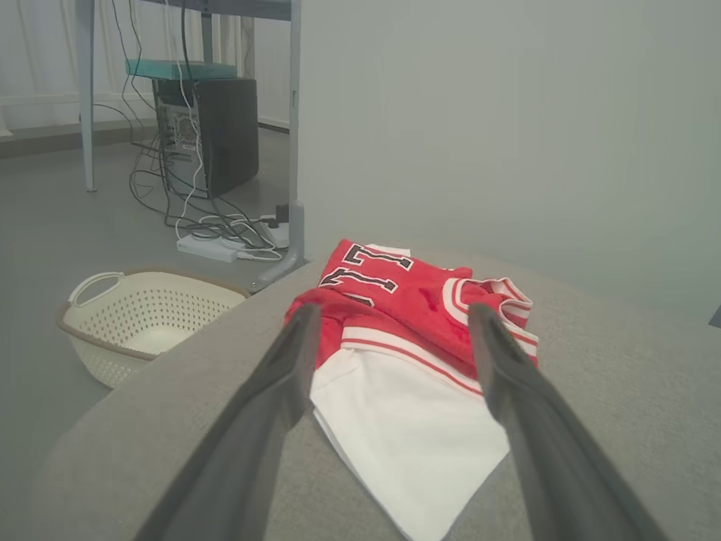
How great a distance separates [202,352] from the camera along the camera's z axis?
30.0cm

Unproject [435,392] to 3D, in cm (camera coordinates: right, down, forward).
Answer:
(5.0, 8.2, 24.6)

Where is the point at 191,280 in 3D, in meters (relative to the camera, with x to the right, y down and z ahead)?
(-0.357, 0.022, 0.825)

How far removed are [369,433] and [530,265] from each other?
0.589 meters

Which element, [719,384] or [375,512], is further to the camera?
[719,384]

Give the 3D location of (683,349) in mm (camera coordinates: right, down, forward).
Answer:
(317, 79, 332)

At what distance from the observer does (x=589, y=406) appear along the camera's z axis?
25.9 centimetres

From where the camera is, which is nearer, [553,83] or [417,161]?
[553,83]

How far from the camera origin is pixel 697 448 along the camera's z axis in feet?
0.755

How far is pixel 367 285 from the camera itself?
295 mm

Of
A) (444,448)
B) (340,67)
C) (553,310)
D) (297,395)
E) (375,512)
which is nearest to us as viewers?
(297,395)

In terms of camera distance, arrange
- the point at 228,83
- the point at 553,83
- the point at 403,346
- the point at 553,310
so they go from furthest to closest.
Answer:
the point at 228,83 → the point at 553,83 → the point at 553,310 → the point at 403,346

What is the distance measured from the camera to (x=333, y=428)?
0.740 ft

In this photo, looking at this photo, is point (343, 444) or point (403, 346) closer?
point (343, 444)

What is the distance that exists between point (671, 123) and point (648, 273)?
25.7 centimetres

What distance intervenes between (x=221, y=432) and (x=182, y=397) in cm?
22.1

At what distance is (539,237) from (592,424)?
494 millimetres

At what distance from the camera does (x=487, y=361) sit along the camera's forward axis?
0.082m

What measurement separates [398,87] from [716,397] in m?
0.631

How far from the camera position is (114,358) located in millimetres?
617

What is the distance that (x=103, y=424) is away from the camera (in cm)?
24.1

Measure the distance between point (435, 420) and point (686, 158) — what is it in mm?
621

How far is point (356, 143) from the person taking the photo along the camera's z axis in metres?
0.744
